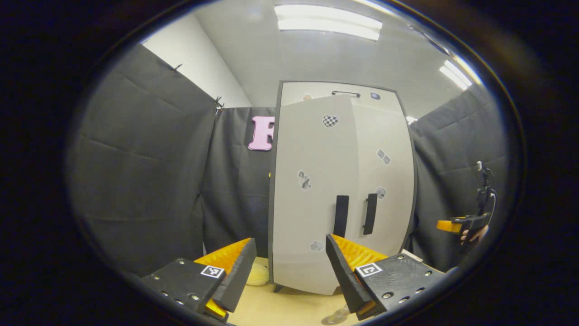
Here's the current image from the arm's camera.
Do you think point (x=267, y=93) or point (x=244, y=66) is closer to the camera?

point (x=244, y=66)

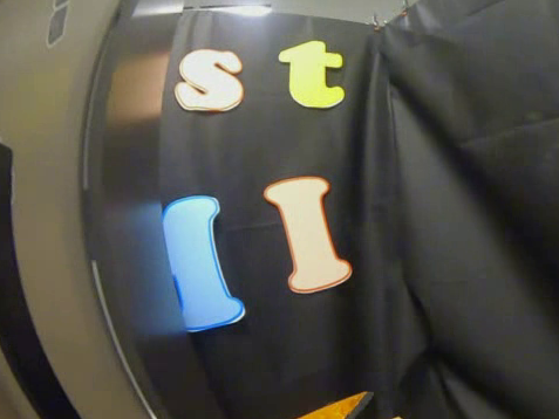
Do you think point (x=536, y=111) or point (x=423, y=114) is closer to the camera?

point (x=536, y=111)

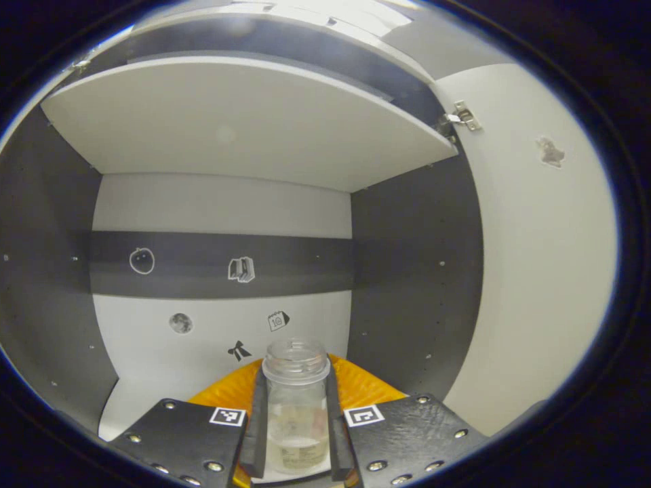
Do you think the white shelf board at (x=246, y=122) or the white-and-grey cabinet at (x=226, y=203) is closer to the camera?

white shelf board

